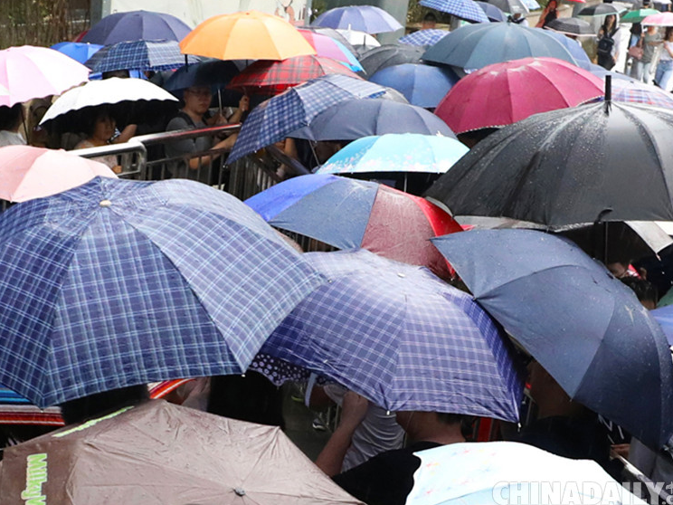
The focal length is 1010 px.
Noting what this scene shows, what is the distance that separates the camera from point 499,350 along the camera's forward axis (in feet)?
12.4

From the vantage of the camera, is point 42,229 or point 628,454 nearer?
point 42,229

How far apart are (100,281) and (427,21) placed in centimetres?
1177

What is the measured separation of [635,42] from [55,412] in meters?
19.0

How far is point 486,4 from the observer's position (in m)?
16.5

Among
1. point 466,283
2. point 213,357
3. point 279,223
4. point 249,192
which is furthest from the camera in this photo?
point 249,192

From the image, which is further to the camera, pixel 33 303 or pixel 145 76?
pixel 145 76

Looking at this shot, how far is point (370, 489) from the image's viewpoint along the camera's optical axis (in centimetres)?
344

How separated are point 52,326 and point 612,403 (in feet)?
6.58

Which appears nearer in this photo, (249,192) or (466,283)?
(466,283)

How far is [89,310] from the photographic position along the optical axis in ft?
10.4

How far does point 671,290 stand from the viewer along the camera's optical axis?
17.0 feet

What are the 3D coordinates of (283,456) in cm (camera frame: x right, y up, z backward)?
(-15, -59, -291)

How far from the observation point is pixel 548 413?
3981 mm

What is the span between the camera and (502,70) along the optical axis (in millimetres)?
7401

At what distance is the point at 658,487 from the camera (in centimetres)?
348

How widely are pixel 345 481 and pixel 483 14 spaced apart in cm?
1148

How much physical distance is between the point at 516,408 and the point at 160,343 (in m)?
1.31

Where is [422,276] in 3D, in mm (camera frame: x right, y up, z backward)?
(348, -97, -4058)

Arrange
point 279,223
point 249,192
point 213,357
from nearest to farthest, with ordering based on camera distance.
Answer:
point 213,357
point 279,223
point 249,192

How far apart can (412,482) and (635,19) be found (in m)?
18.7

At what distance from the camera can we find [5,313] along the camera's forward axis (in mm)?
3214

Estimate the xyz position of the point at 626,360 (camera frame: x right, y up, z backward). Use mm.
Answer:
(1084, -404, -3766)
